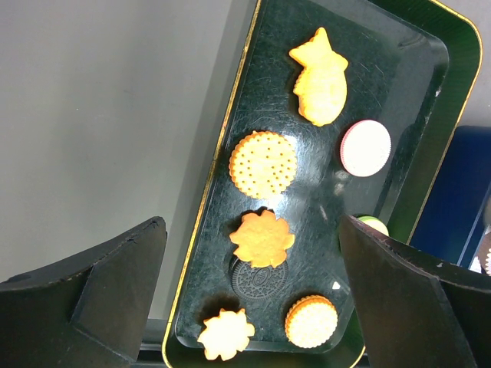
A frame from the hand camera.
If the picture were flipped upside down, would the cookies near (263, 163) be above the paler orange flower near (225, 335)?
no
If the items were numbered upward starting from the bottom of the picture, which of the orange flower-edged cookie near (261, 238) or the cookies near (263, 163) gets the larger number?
the cookies
